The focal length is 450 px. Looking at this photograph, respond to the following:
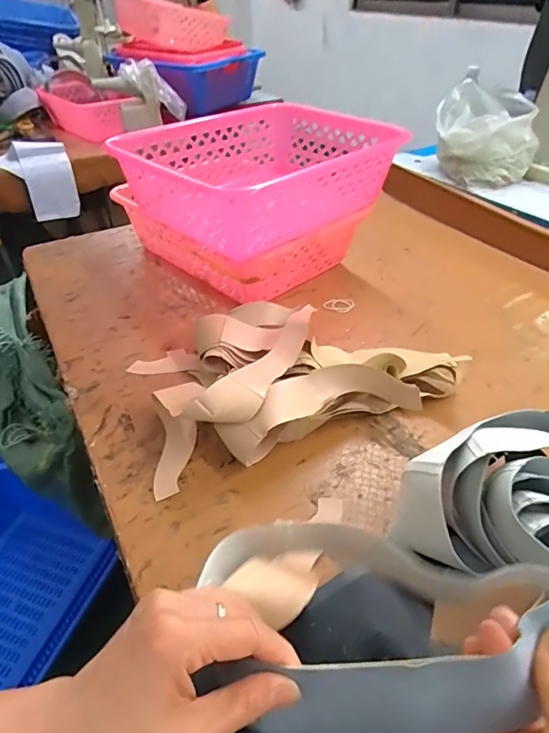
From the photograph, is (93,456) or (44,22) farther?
(44,22)

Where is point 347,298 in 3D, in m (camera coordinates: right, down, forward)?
(0.128, -0.119, 0.788)

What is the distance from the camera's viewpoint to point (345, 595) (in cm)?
40.1

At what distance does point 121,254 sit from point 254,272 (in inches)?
14.58

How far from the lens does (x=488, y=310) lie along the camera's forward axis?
76.9cm

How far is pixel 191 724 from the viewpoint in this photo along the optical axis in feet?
0.717

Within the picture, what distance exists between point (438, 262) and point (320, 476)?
58.5 cm

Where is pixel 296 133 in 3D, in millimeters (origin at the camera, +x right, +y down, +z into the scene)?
(44, -451, 873)

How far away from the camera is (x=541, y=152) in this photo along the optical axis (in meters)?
1.048

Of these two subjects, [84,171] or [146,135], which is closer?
[146,135]

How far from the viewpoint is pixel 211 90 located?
5.057 ft

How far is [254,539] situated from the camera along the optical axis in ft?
1.142

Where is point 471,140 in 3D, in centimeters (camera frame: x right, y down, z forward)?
(42.1, -48.1, 96.1)

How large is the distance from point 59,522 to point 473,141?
1344mm

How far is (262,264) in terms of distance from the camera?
2.241ft

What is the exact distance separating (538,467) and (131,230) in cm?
91.0

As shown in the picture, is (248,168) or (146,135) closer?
(146,135)

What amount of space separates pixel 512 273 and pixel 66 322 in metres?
0.843

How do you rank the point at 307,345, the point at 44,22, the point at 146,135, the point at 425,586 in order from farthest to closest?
the point at 44,22, the point at 146,135, the point at 307,345, the point at 425,586

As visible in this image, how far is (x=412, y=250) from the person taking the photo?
0.944 m

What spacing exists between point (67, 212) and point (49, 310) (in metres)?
0.740

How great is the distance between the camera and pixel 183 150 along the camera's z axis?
0.778 m

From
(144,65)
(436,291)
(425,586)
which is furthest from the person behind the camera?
(144,65)
